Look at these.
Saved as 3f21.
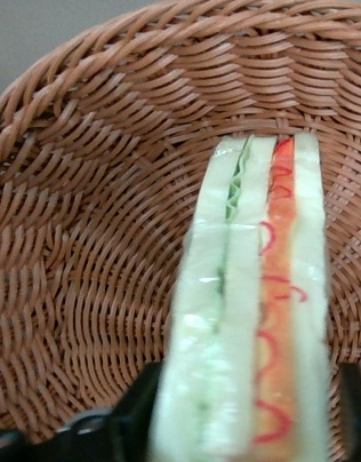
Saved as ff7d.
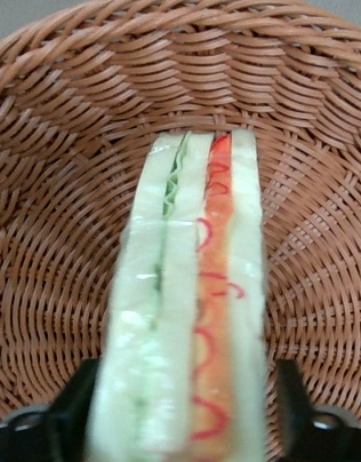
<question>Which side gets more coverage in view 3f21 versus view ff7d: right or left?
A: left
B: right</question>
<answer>A</answer>
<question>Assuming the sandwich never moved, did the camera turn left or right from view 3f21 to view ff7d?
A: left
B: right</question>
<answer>B</answer>
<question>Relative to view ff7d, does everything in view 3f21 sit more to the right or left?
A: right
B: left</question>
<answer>A</answer>
